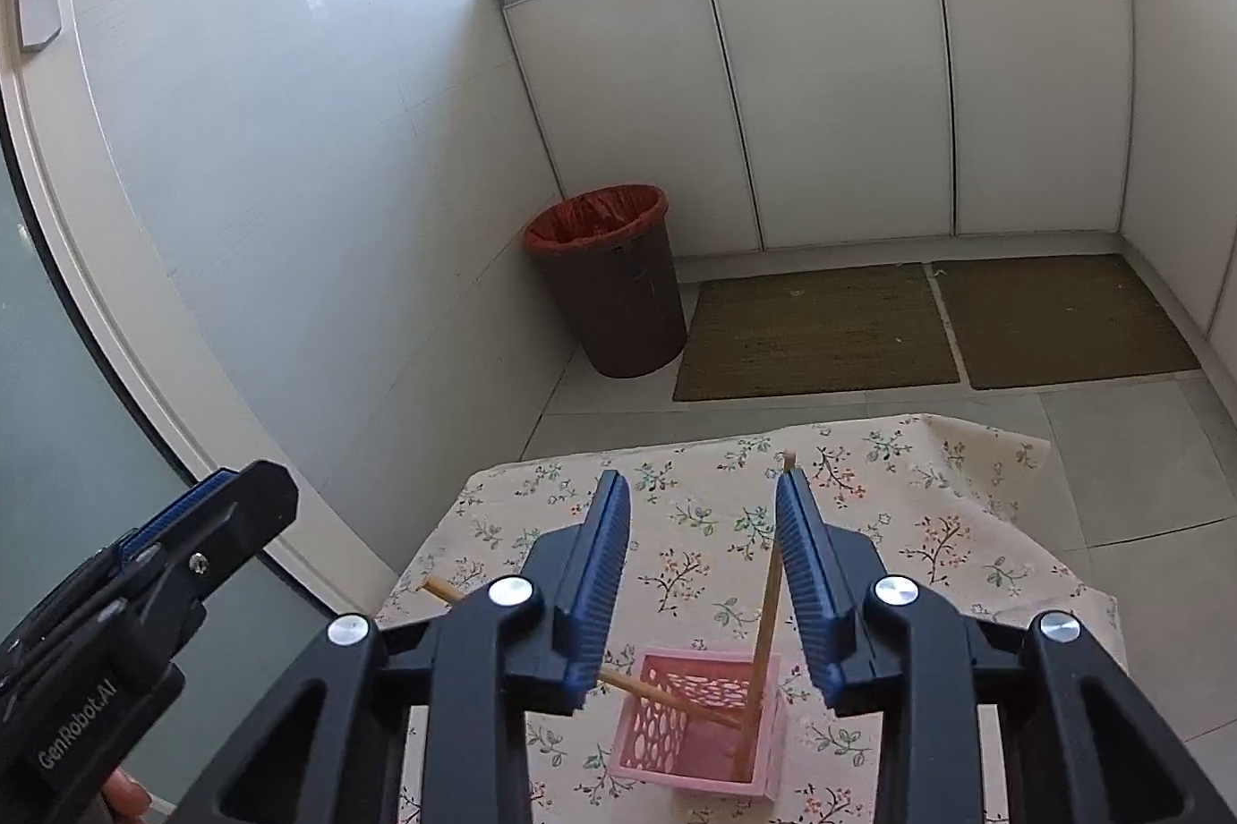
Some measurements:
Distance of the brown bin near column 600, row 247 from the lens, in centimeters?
85.0 centimeters
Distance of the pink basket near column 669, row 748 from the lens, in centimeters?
27.0 centimeters
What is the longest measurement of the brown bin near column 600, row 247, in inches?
14.4 inches
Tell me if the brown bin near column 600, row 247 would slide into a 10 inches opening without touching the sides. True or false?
true
